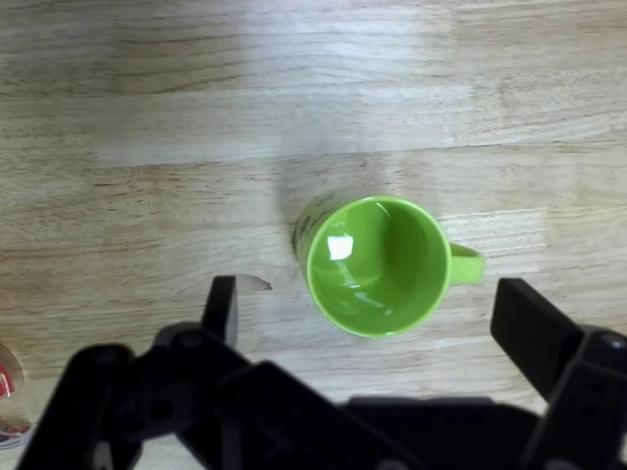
What's the z-distance of the mug at (379, 268) from the camera?
roughly 36.9 cm
The spot at pixel (330, 301) or the spot at pixel (493, 351): which one is farther away from the camera?
the spot at pixel (493, 351)
The spot at pixel (191, 448) and the spot at pixel (261, 125): which of them is farther from the lens?
the spot at pixel (261, 125)
Check whether the distance from the camera to the spot at pixel (371, 240) is below 20 cm. (yes/no)
no
20 cm — is the spot at pixel (268, 194) closer than that to the camera? (yes/no)
no
how far away is the spot at pixel (250, 134) from the camera in this shot
roughly 35.3 cm
Estimate, in the real 3D scene, the distance from the spot at pixel (191, 448) to the mug at (379, 268).
roughly 27.1 cm
